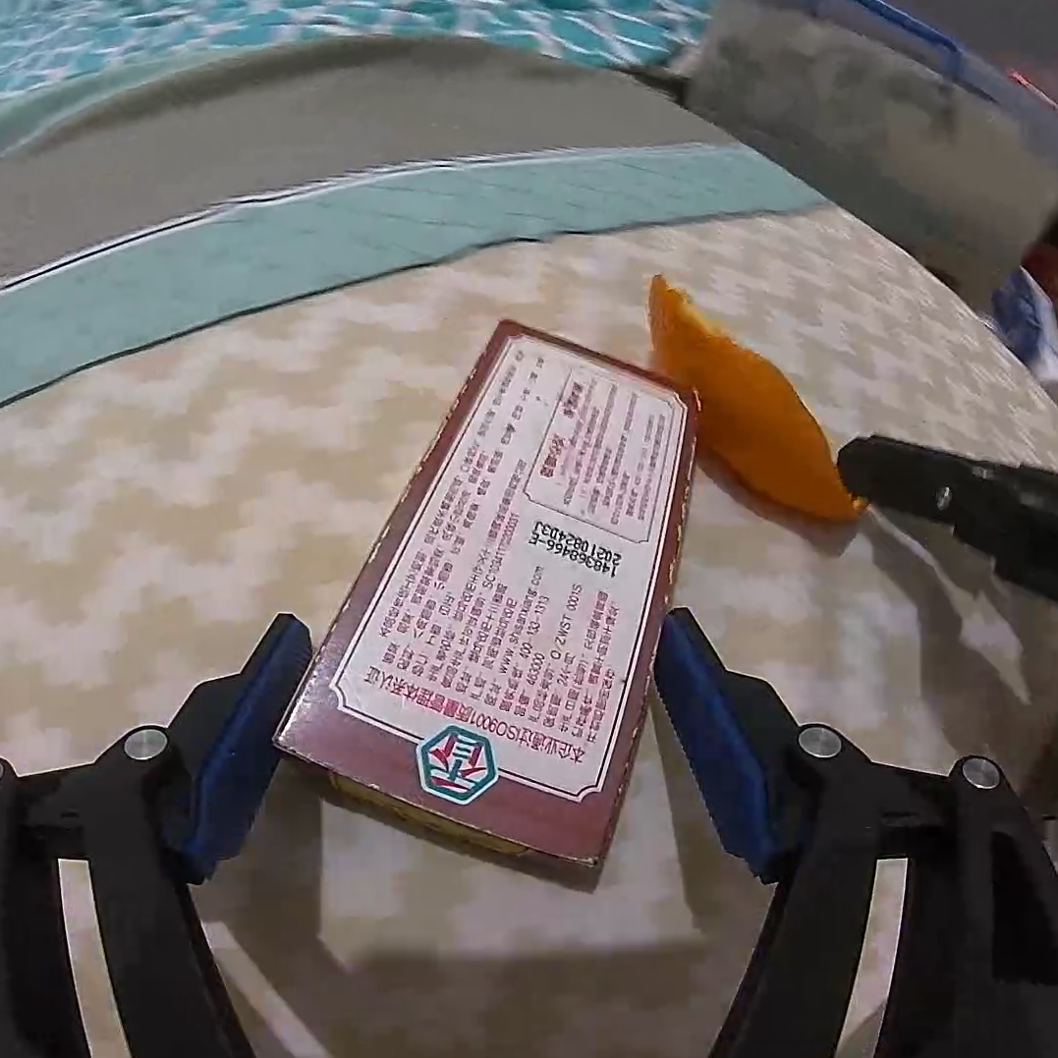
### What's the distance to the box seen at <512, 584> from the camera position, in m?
0.111 metres.

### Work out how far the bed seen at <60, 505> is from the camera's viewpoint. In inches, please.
5.3 inches.

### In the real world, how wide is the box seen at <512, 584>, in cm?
5.6 centimetres.

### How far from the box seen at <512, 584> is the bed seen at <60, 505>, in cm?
12.3 centimetres.

